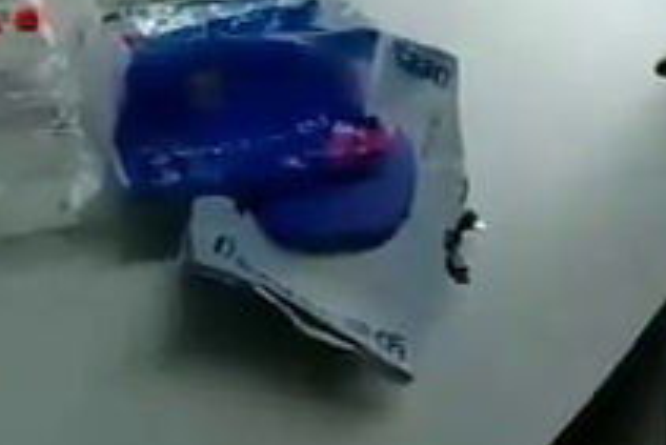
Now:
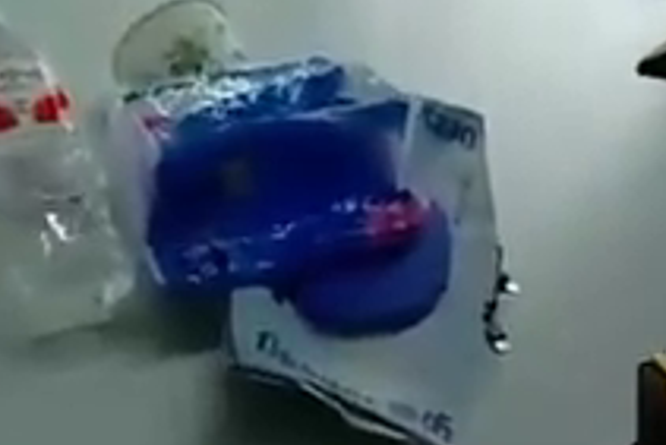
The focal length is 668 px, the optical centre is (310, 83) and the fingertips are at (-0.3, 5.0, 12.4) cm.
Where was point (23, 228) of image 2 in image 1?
out of view
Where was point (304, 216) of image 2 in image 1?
[270, 133]
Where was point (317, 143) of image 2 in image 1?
[285, 62]
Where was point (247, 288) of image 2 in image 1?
[210, 197]
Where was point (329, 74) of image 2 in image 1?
[304, 5]
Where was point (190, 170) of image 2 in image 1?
[159, 77]
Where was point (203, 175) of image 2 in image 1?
[171, 83]
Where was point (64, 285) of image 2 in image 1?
[33, 183]
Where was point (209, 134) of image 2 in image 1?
[180, 45]
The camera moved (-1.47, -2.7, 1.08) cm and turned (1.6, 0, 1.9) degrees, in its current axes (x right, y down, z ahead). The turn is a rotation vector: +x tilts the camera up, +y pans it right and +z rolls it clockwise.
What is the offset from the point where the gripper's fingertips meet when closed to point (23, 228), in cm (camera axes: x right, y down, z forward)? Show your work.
In image 1: out of view, so can't triangulate
Depth: about 25.2 cm
Right of the camera: about -11.8 cm
Down from the camera: about 6.0 cm
Offset = (right, down, depth) - fingertips = (-11.8, 6.0, 25.2) - (-0.3, 5.0, 12.4) = (-11.5, 1.0, 12.8) cm
Between the fingers? no
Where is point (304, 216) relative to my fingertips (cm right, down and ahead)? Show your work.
In image 1: (270, 133)
Lens distortion: small
With the camera's turn undone = (270, 133) rotated by (-1.6, 0, -1.9) degrees = (272, 153)
Shift in y = 153 - 216 = -63 px
Pixels from centre = 153 - 83 = 70 px
Depth = (focal length * move down - pixels from centre * move ahead) / shift = (668 * (-2.7) - 70 * 1.08) / (-63) = (-1803.6 - 75.6) / (-63) = -1879.2 / (-63) = 29.8 cm
Right of the camera = (x - centre x) * depth / focal length = (304 - 310) * 29.8 / 668 = -0.3 cm
Down from the camera = (y - centre y) * depth / focal length = (216 - 83) * 29.8 / 668 = 5.9 cm
Offset = (right, down, depth) - fingertips = (-0.3, 5.9, 29.8) - (-0.3, 5.0, 12.4) = (0.0, 0.9, 17.4) cm
Between the fingers? no
